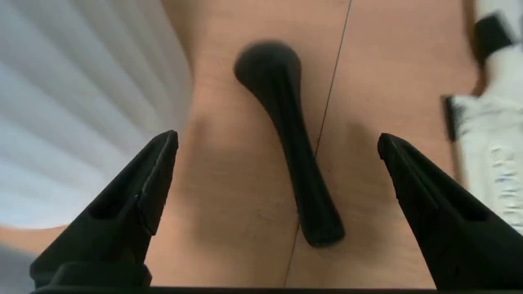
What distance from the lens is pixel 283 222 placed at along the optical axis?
161 mm

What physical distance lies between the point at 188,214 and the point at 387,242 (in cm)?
11.9

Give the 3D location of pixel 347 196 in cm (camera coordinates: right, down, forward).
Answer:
(5.4, 3.2, 16.7)

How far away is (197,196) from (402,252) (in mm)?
125

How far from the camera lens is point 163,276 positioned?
6.08 inches

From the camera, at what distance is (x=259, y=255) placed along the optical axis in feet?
0.507

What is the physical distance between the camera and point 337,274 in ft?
0.492

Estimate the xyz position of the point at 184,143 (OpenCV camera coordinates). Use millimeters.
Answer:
(-50, -1, 177)

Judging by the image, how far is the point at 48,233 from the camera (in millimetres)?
167

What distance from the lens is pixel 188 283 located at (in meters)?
0.155

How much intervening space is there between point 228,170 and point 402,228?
11.0 cm

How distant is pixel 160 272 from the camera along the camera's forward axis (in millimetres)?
156

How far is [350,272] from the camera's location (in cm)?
15.0

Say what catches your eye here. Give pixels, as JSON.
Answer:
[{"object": "white utensil", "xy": [490, 155]}, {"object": "black utensil", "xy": [285, 140]}]
